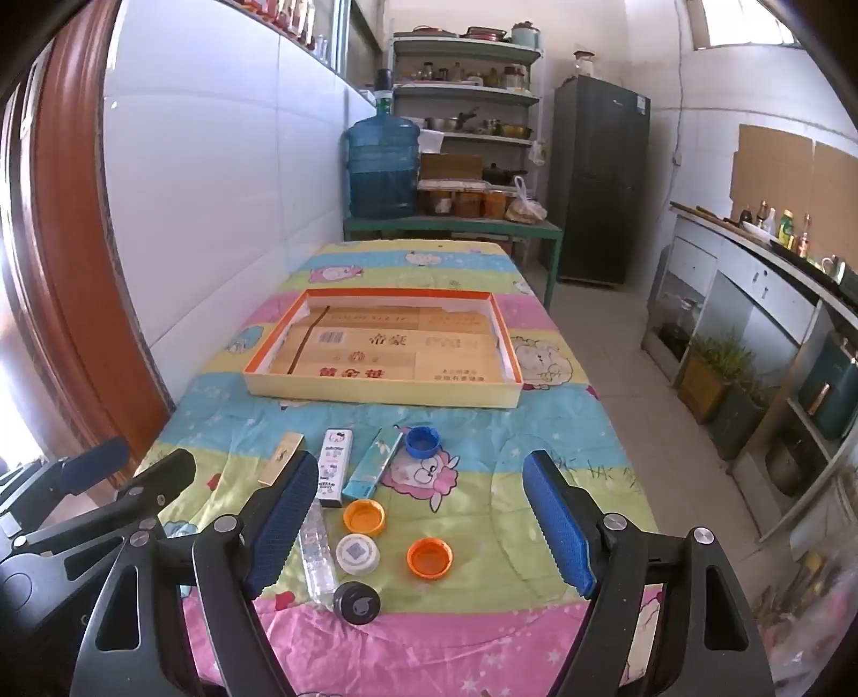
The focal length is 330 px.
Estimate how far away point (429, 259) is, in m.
0.74
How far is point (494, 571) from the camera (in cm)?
19.9
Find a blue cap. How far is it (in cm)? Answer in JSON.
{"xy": [421, 441], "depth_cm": 29.7}
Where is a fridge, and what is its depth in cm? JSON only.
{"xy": [600, 136], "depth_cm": 146.7}
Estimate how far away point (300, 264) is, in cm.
73.9
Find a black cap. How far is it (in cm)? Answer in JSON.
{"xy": [355, 601], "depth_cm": 16.4}
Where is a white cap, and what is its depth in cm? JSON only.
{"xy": [359, 557], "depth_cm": 19.7}
